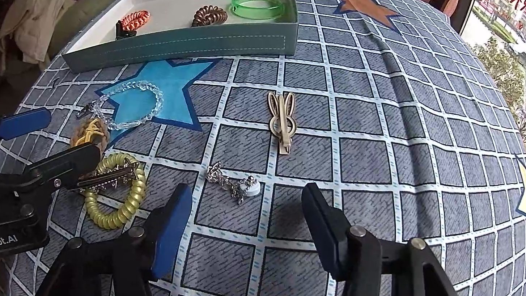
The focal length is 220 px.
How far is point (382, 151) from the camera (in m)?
0.138
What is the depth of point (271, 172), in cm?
13.8
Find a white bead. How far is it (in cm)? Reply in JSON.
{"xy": [253, 190], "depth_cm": 12.4}
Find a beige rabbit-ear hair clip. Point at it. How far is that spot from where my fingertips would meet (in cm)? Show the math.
Where the fingertips would meet: pixel (247, 193), depth: about 12.9 cm
Beige rabbit-ear hair clip: pixel (282, 119), depth: about 15.7 cm
Ahead = object depth - fingertip depth = 15.7 - 12.9 = 2.8 cm
Right of the fingertips: about 2.5 cm
Down from the fingertips: about -4.5 cm
Total distance = sqrt(ahead^2 + right^2 + down^2) = sqrt(2.8^2 + 2.5^2 + (-4.5)^2) = 5.9 cm
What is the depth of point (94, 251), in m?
0.061
